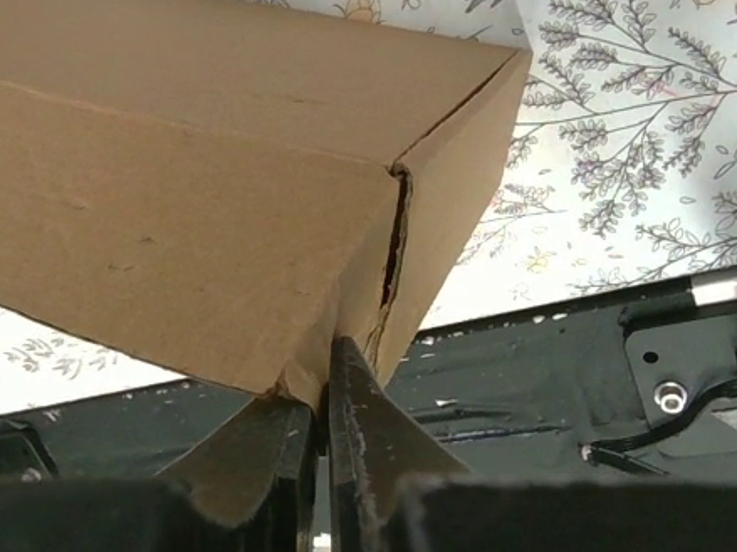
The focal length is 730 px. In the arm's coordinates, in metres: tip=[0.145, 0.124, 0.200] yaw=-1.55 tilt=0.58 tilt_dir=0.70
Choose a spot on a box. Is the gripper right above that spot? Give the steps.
Box: pixel (188, 168)
Where the gripper would land: (501, 129)
Offset right in the picture ≈ -0.030 m
Offset up in the picture ≈ 0.036 m, after correcting for the viewing angle (in raw pixels, the point is below the landing spot)
Picture right, in the arm's axes = (cos(yaw), sin(yaw)) = (cos(-1.55), sin(-1.55)) = (0.021, -1.000)
Picture up, in the arm's axes = (-sin(yaw), cos(yaw)) = (1.000, 0.021)
Move = offset right × picture right + offset up × picture up = -0.030 × (0.021, -1.000) + 0.036 × (1.000, 0.021) = (0.035, 0.031) m
Goal = tip + move = (0.145, 0.124) + (0.035, 0.031) = (0.180, 0.155) m
Distance to move = √(0.035² + 0.031²) = 0.047 m
Lined up (within 0.02 m)? 0.047 ≥ 0.02, so no
